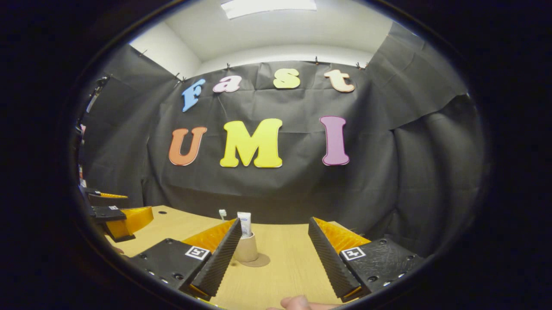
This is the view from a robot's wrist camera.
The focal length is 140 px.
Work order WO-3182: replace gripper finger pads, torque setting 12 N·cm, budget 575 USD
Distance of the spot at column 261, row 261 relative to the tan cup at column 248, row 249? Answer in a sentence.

It comes to 7.0 centimeters.

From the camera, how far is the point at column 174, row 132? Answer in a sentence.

It's about 86.6 centimeters away.

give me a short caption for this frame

Robot gripper at a table facing colorful letters

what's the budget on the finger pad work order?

575 USD

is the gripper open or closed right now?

Open

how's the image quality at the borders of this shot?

Fisheye distortion with black, vignetted edges

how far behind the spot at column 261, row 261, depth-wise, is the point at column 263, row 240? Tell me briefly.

15.8 centimeters, approximately.

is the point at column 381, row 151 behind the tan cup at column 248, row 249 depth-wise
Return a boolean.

True

